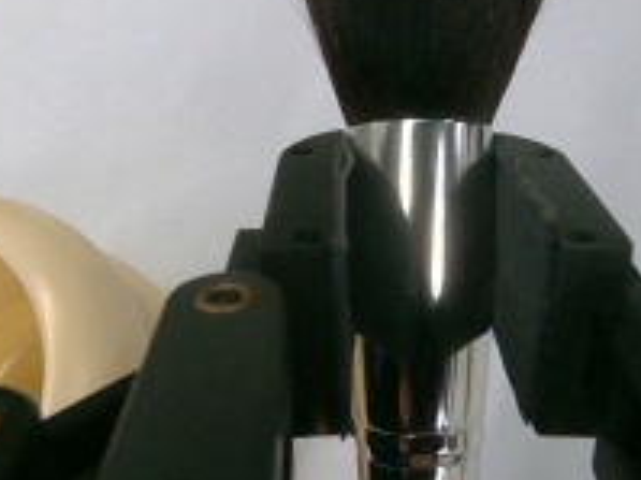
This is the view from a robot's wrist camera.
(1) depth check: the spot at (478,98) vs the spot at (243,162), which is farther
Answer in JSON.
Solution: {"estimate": "spot at (243,162)"}
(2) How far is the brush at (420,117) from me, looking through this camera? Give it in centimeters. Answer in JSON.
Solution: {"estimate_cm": 10.4}
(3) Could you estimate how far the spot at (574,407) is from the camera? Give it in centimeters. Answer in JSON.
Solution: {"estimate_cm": 8.7}
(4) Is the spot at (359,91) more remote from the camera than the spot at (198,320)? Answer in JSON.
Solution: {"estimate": true}
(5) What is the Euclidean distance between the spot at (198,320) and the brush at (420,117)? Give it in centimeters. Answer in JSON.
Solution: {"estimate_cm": 4.8}
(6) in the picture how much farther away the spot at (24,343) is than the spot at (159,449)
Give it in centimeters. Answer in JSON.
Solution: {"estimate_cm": 16.0}
